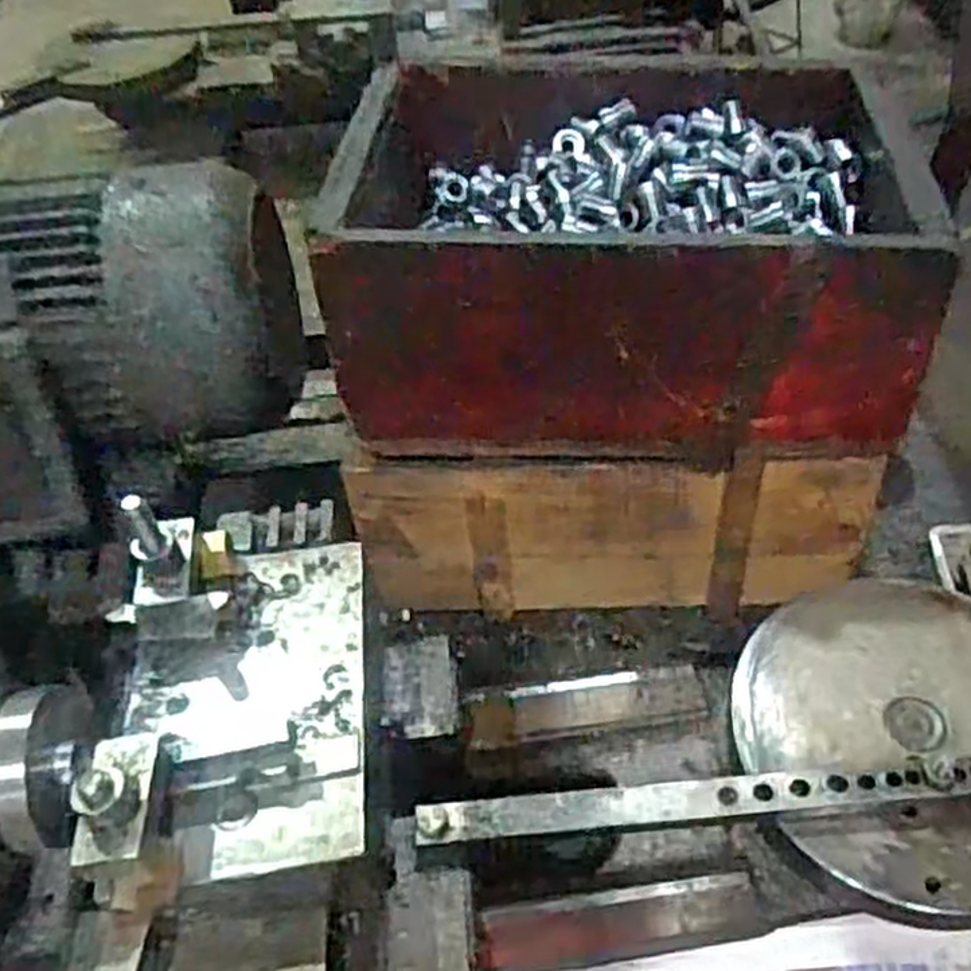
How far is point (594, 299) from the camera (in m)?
0.564
